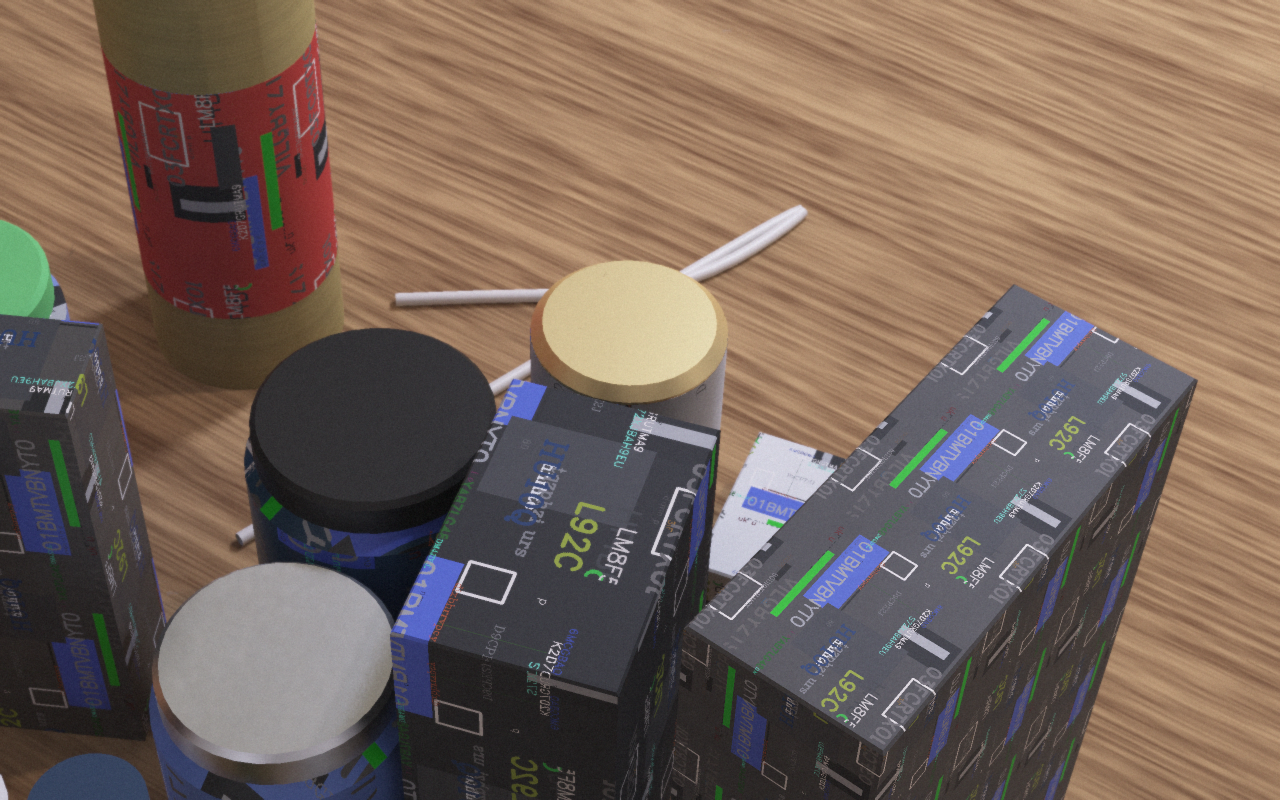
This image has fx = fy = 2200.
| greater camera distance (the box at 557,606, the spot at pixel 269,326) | the spot at pixel 269,326 |
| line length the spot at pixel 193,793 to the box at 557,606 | 129 mm |
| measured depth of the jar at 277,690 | 640 mm |
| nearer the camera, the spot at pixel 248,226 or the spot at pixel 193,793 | the spot at pixel 193,793 |
